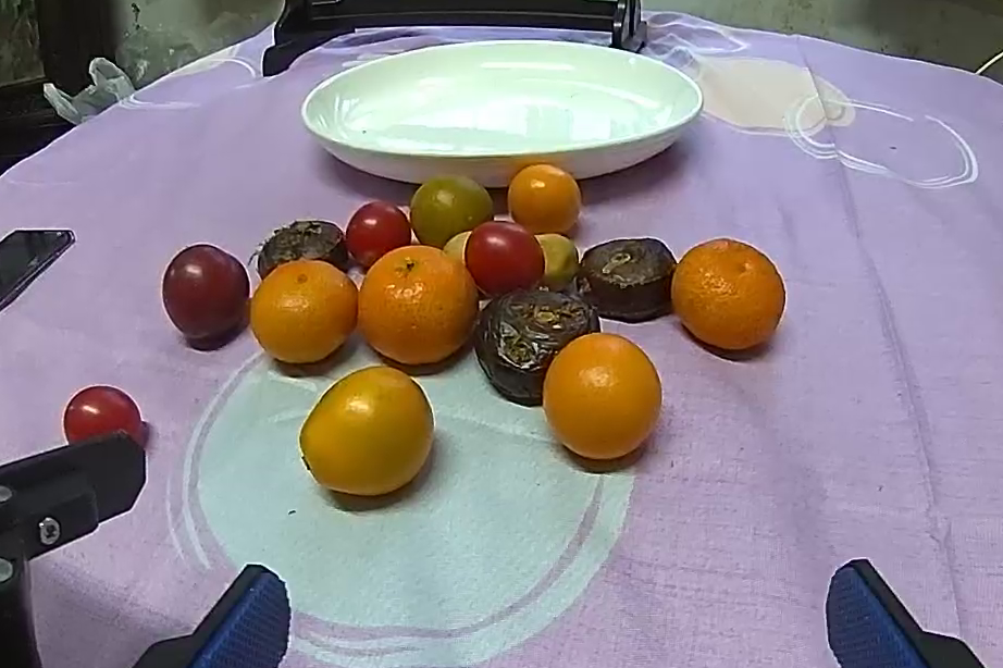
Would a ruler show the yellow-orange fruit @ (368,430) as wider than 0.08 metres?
Nope.
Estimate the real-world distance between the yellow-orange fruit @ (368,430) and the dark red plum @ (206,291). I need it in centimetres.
~11.7 centimetres
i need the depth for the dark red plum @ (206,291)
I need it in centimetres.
It's roughly 24.0 centimetres from the lens.
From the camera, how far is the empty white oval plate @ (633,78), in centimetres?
The camera is 45.3 centimetres from the empty white oval plate @ (633,78).
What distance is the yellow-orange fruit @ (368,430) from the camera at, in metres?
It's about 0.182 metres away.
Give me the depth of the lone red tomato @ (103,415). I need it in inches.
Close to 7.6 inches.
